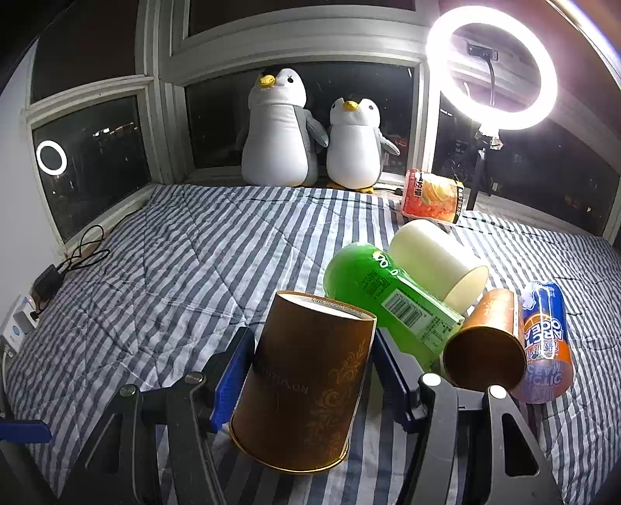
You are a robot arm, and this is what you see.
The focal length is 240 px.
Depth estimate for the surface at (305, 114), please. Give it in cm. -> 42.9 cm
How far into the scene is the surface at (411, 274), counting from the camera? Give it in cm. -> 21.2 cm
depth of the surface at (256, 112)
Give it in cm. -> 41.9 cm
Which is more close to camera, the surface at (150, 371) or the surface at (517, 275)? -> The surface at (150, 371)
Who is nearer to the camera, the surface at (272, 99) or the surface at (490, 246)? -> The surface at (490, 246)
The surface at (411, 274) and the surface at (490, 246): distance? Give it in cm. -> 24.0 cm
